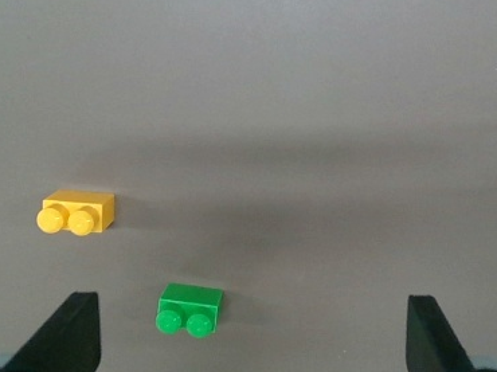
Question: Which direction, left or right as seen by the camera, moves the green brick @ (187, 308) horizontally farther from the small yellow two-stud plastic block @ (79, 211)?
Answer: right

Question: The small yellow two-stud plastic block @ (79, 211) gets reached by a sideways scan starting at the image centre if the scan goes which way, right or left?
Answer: left

